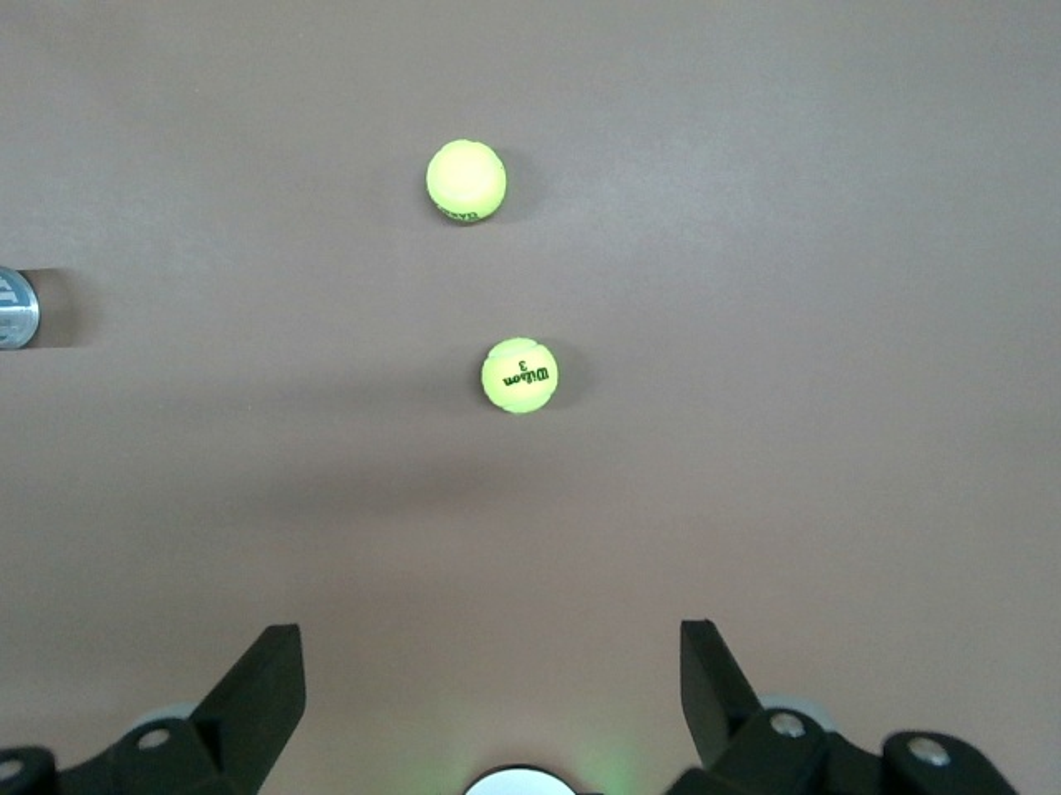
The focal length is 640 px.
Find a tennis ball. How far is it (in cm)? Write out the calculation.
Position in the image: (466, 173)
Edge pixels: (438, 151), (495, 209)
Size in the image = √((495 − 438)² + (209 − 151)²) = 81 px
Actual size ≈ 6.7 cm
Depth = focal length × actual size ÷ size in the image = 640 × 6.7 ÷ 81 = 52.9 cm
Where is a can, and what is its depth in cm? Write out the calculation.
Position in the image: (20, 313)
Edge pixels: (19, 274), (19, 346)
Size in the image = 346 − 274 = 72 px
Actual size ≈ 6.9 cm
Depth = focal length × actual size ÷ size in the image = 640 × 6.9 ÷ 72 = 61.3 cm
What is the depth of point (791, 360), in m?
0.614
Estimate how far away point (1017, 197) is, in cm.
57.8
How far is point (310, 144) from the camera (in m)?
0.590
